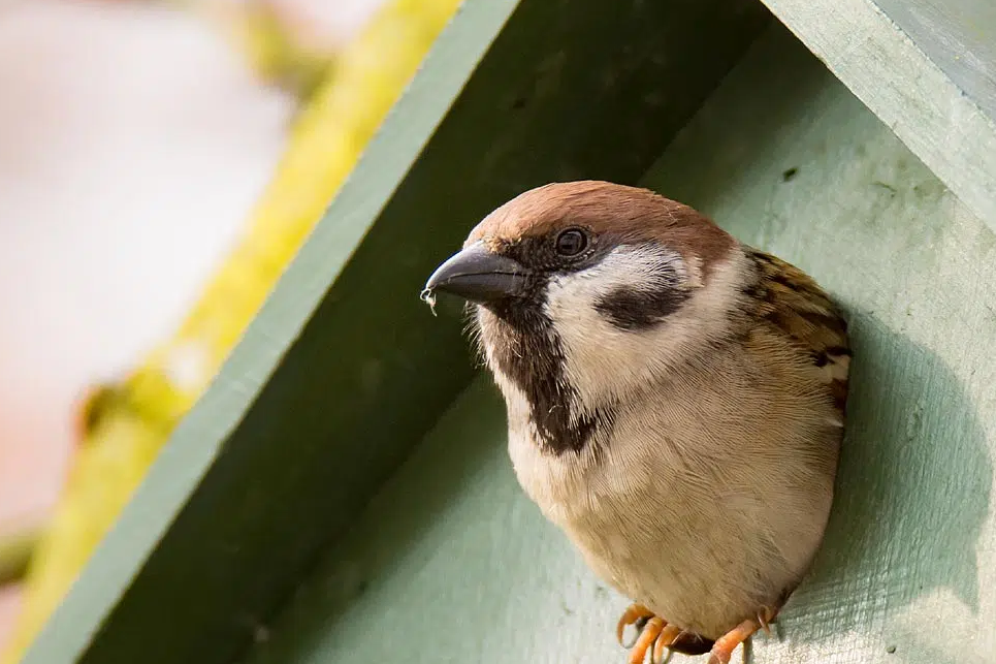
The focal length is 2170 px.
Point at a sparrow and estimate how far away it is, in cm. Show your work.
Pixel: (660, 404)
Endpoints: (552, 185), (768, 630)
Apparent size = √((768 − 552)² + (630 − 185)²) = 495 px
Physical size ≈ 5.3 cm
Distance = focal length × physical size / apparent size = 2170 × 5.3 / 495 = 23.2 cm
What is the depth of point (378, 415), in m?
0.279
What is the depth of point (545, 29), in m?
0.250
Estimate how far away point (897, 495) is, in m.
0.222
